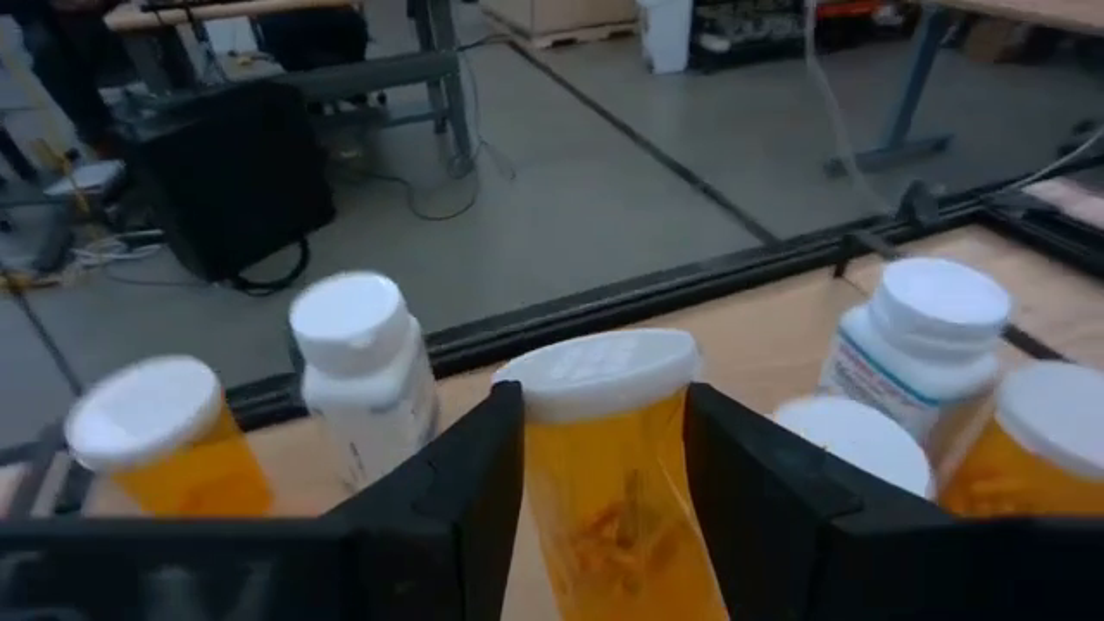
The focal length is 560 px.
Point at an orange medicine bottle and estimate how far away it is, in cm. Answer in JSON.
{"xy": [156, 437], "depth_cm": 17.5}
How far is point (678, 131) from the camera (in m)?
2.998
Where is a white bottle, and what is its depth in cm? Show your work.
Location: (370, 390)
Edge pixels: (306, 401), (424, 343)
Apparent size = sqrt((424 - 306)^2 + (401 - 343)^2) = 131 px
Physical size: about 4.7 cm
Distance from the camera = focal length * physical size / apparent size = 560 * 4.7 / 131 = 20.1 cm
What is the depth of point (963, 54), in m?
3.747
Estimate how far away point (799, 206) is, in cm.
233.8
